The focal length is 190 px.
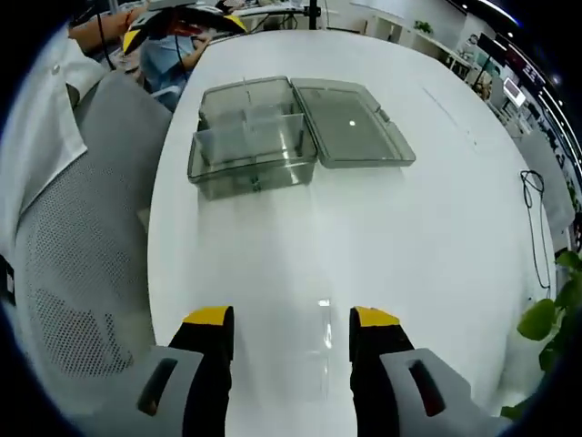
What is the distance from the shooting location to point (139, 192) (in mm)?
191

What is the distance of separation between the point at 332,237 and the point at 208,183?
121 millimetres

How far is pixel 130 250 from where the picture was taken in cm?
15.9

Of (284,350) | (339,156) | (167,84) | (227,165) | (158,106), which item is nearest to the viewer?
(284,350)

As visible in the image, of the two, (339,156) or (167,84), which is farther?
(167,84)

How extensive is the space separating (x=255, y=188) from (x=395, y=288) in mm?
165

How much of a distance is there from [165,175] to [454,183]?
39.9cm

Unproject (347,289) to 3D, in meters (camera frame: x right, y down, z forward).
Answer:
(0.049, 0.058, 0.156)

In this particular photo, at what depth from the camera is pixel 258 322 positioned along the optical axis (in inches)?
5.73

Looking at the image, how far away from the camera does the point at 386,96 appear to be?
27.3cm

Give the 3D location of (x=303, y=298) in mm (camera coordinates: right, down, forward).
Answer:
(10, 64, 154)

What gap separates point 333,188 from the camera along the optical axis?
0.193 metres

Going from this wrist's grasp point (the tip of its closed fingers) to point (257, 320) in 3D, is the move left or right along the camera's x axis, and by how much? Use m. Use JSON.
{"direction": "left", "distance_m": 0.033}

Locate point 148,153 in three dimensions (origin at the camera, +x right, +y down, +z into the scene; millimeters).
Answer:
(-211, -102, 213)

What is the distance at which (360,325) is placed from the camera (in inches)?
3.19

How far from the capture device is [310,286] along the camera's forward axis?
0.158 m

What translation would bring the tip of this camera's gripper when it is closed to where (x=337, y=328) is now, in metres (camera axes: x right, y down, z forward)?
(0.035, 0.028, 0.018)

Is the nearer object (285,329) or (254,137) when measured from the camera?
(285,329)

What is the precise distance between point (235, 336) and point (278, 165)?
150 millimetres

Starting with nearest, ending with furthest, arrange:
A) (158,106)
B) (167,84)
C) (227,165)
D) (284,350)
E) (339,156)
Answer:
(284,350) < (339,156) < (227,165) < (158,106) < (167,84)

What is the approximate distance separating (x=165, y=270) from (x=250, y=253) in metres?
0.092

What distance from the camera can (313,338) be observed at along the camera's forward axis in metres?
0.141

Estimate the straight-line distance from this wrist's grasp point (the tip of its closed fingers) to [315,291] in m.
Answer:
0.035

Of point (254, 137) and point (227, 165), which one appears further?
point (227, 165)

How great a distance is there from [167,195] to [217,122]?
123 mm

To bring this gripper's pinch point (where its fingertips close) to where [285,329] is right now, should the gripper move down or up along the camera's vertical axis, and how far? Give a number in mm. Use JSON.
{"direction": "down", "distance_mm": 27}

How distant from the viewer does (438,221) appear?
0.180 meters
